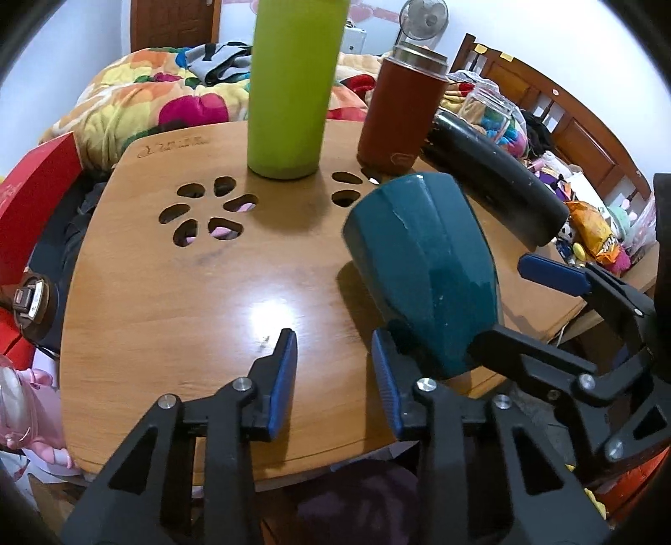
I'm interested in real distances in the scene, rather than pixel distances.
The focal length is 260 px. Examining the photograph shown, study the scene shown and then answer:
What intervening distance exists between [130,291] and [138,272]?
1.5cm

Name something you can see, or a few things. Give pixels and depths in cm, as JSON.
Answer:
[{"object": "dark teal faceted cup", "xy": [423, 268], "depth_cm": 10.1}, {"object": "wooden table", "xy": [201, 302], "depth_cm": 13.3}]

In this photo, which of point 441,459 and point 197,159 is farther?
point 197,159

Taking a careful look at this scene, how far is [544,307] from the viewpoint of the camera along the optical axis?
19.1 centimetres

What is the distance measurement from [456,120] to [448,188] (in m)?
0.210

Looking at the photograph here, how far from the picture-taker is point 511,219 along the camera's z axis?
246mm

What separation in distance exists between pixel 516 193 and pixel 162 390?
0.341 m

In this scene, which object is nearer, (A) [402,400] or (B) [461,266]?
(A) [402,400]

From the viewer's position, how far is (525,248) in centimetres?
23.5

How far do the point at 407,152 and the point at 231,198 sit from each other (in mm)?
160

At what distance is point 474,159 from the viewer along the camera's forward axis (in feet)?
0.777

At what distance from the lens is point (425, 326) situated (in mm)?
100

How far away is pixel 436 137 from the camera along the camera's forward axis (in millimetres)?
251

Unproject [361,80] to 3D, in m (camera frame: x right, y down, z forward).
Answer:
(0.065, -0.492, 0.533)

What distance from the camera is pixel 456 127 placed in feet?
0.777

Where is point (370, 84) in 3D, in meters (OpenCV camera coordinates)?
(0.087, -0.478, 0.532)

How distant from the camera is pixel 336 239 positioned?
0.178m

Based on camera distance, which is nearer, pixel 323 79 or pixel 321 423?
pixel 321 423
